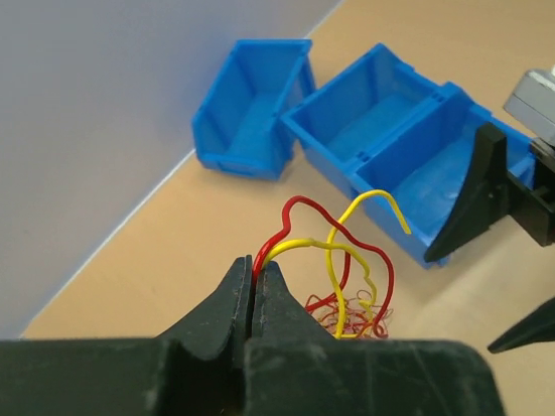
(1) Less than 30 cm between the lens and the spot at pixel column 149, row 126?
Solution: no
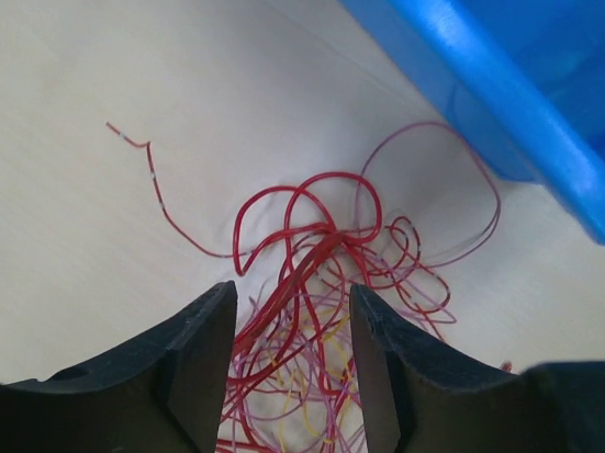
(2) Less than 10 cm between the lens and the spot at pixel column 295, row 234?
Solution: no
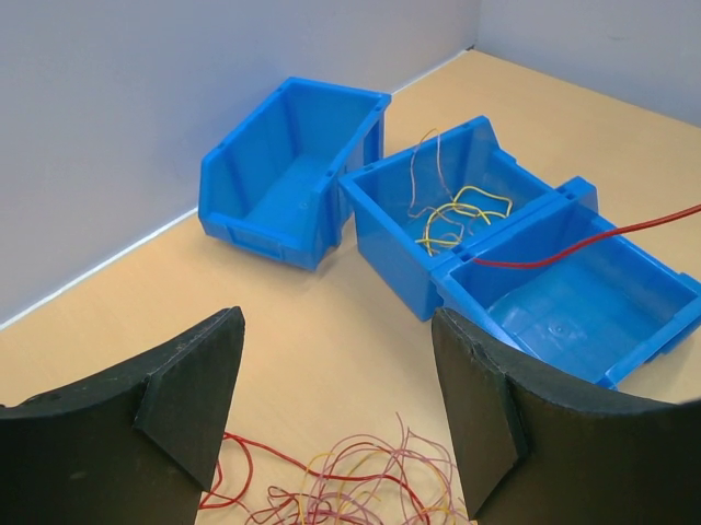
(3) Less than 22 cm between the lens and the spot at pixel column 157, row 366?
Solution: yes
